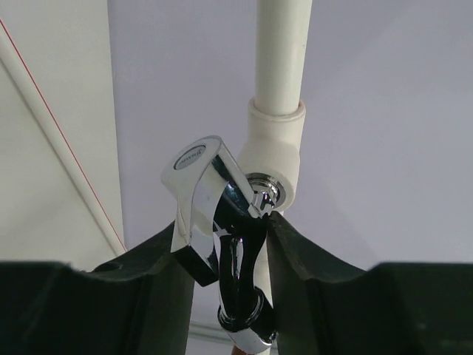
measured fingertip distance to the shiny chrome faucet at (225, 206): 3.3 centimeters
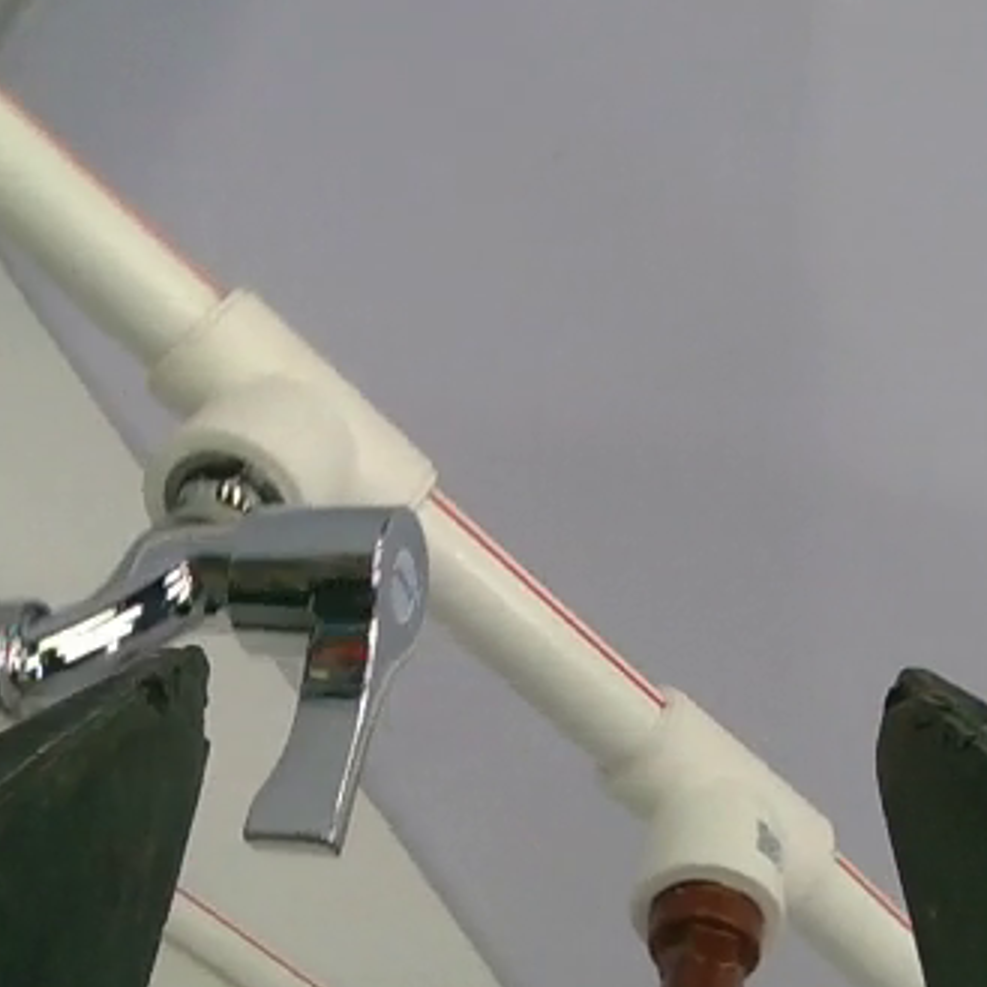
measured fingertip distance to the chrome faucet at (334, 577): 7.1 centimeters
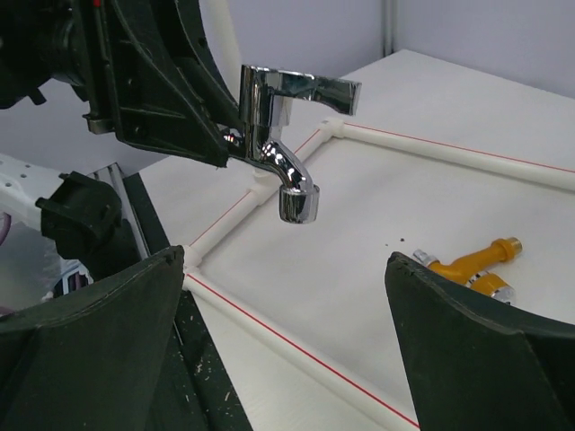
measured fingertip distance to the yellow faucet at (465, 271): 30.1 centimeters
